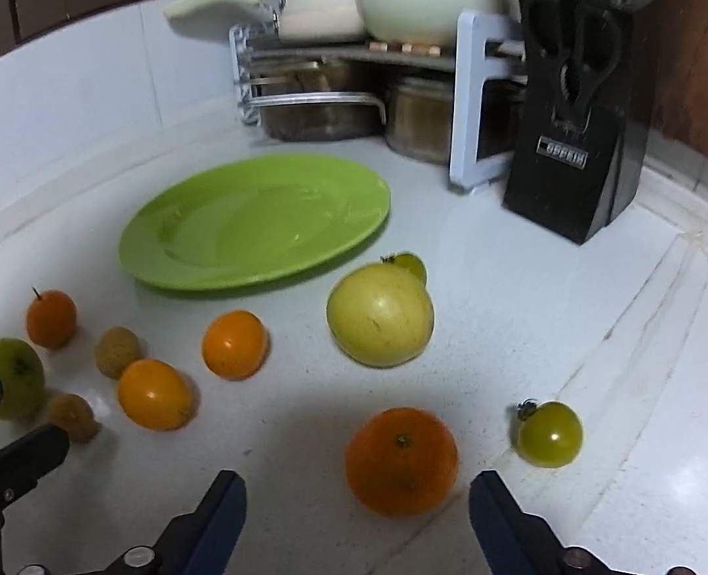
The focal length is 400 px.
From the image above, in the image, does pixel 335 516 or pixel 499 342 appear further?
pixel 499 342

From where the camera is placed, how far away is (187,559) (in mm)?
64

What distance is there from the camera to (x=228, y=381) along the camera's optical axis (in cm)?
19.6

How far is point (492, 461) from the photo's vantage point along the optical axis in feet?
0.507

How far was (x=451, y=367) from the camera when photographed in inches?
7.79

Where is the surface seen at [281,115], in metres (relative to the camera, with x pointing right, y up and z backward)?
(-0.089, 0.221, -0.476)

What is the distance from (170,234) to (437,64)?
26.0 cm

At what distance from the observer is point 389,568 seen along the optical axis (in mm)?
121

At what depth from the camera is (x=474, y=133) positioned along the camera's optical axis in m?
0.313

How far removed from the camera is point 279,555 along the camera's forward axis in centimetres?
12.6

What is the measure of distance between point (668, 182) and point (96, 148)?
708 mm

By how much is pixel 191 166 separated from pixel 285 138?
12.5 cm

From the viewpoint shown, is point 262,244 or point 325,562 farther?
point 262,244

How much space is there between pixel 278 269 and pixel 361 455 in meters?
0.135

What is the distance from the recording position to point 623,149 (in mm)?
251

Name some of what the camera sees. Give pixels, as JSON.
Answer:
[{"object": "worktop", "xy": [700, 473]}]

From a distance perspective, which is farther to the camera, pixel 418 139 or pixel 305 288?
pixel 418 139

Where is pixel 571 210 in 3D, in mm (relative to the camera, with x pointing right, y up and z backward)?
(170, 68, -285)
